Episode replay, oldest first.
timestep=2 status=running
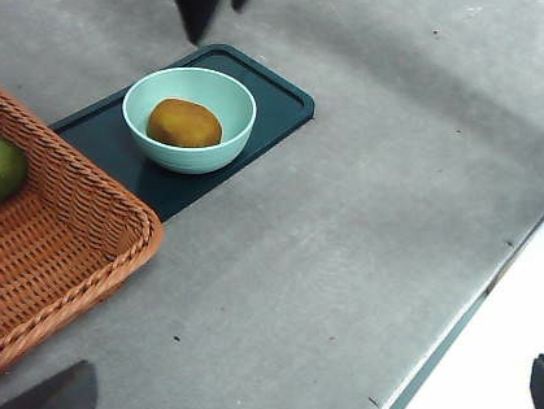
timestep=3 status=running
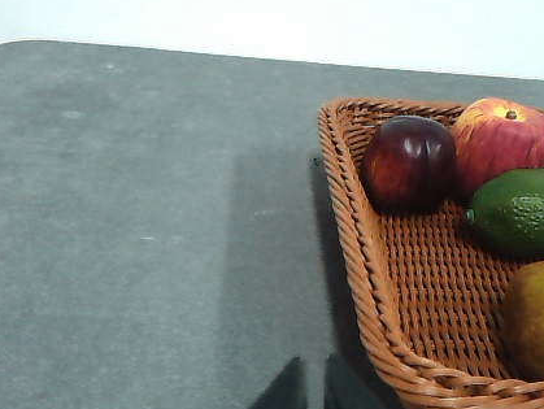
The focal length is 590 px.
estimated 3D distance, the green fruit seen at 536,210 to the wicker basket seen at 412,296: 9cm
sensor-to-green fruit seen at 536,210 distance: 33cm
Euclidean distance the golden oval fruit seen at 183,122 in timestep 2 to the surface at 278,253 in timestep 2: 15cm
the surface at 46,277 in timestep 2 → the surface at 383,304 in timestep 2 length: 27cm
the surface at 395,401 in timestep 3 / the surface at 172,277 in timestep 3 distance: 14cm
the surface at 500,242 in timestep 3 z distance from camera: 34cm
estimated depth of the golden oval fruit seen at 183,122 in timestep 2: 56cm
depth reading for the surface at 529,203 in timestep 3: 33cm
